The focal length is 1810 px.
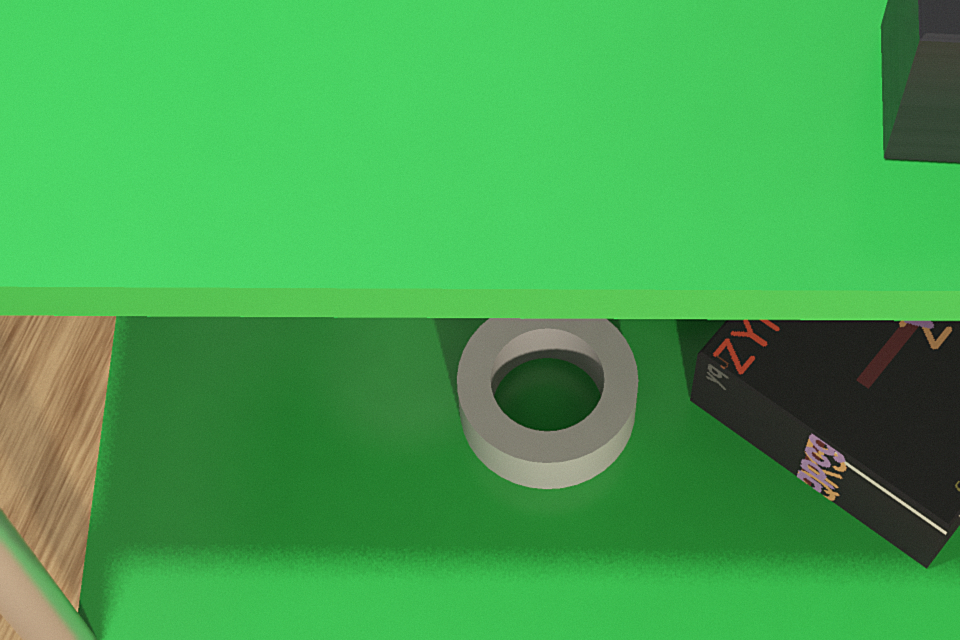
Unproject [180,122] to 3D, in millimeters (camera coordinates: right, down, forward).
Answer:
(-53, -35, 320)

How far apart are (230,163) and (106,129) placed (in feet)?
0.08

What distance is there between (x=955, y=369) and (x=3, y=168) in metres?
0.28

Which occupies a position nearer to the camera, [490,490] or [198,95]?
[198,95]

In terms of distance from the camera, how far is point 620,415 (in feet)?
1.65

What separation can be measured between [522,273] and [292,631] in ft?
0.73

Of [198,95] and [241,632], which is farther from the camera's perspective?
[241,632]

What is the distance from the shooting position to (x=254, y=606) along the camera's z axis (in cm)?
50.1

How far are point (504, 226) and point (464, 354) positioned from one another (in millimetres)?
206

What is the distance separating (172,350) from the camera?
53.8 cm

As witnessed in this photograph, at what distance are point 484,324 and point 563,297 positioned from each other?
21.2cm

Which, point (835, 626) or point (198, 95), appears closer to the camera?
point (198, 95)

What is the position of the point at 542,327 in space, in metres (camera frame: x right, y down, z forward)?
(0.018, 0.002, 0.516)

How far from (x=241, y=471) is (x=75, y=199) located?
0.21 metres

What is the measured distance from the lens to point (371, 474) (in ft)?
1.70

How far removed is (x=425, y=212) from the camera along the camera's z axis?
0.31m

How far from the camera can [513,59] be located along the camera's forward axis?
324mm

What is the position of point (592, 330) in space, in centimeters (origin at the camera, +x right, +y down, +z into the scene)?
(3.2, 0.3, 51.5)

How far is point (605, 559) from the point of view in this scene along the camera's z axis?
50.3 centimetres

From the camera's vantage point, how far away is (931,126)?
0.30 meters

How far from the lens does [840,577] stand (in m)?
0.50
